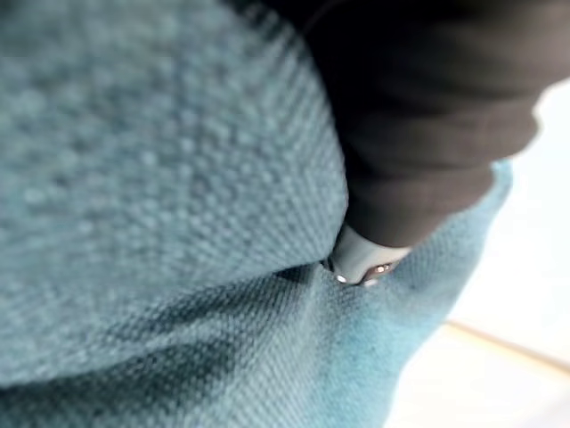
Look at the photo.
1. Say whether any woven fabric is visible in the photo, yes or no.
Yes, woven fabric is visible.
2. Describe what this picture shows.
It is a blurry close-up of blue-green woven fabric, with a dark, ridged shape that has a pale, shiny end pressed against a fold, and a bright white area on the right.
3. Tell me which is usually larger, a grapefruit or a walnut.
A grapefruit is usually larger than a walnut.
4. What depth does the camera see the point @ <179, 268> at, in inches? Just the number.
2.2
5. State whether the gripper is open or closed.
I can't tell, because the gripper's jaws can't be clearly made out in this photo.
